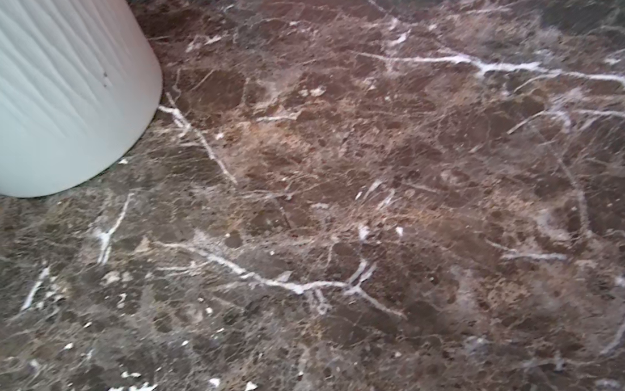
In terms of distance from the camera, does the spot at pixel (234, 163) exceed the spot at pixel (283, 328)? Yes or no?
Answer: Yes
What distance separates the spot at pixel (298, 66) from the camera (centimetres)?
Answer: 44.4
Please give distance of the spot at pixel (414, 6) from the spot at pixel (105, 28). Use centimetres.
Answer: 31.4
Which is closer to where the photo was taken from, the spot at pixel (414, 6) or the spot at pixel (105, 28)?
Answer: spot at pixel (105, 28)
